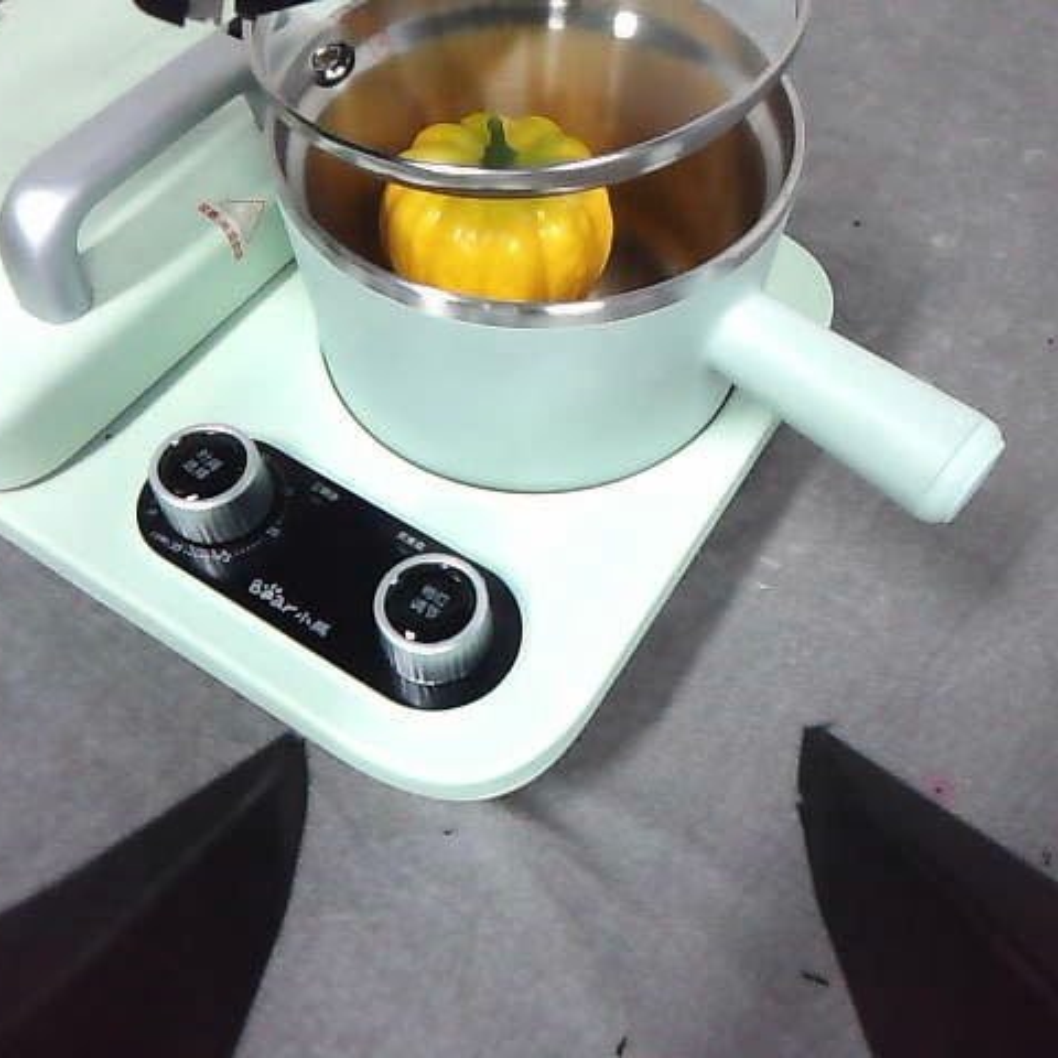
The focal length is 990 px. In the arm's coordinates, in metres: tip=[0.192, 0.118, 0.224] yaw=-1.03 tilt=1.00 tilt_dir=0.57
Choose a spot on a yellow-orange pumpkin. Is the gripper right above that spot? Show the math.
Yellow-orange pumpkin: at (494, 223)
Spot straight below the gripper: (571, 1046)
Error right in the picture ≈ -0.023 m
Error up in the picture ≈ 0.222 m
Picture right, in the arm's axes = (cos(yaw), sin(yaw)) = (cos(-1.03), sin(-1.03)) = (0.515, -0.857)
Picture up, in the arm's axes = (-sin(yaw), cos(yaw)) = (0.857, 0.515)
Move = error right × picture right + error up × picture up = -0.023 × (0.515, -0.857) + 0.222 × (0.857, 0.515) = (0.178, 0.134) m
New position = tip + move = (0.192, 0.118) + (0.178, 0.134) = (0.370, 0.252) m
Distance to move = √(0.178² + 0.134²) = 0.223 m
Lined up (within 0.02 m)? 0.223 ≥ 0.02, so no
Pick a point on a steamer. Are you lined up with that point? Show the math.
Steamer: at (532, 373)
Spot straight below the gripper: (571, 1046)
Error right in the picture ≈ -0.009 m
Error up in the picture ≈ 0.148 m
Picture right, in the arm's axes = (cos(yaw), sin(yaw)) = (cos(-1.03), sin(-1.03)) = (0.515, -0.857)
Picture up, in the arm's axes = (-sin(yaw), cos(yaw)) = (0.857, 0.515)
Move = error right × picture right + error up × picture up = -0.009 × (0.515, -0.857) + 0.148 × (0.857, 0.515) = (0.122, 0.084) m
New position = tip + move = (0.192, 0.118) + (0.122, 0.084) = (0.314, 0.202) m
Distance to move = √(0.122² + 0.084²) = 0.148 m
Lined up (within 0.02 m)? 0.148 ≥ 0.02, so no
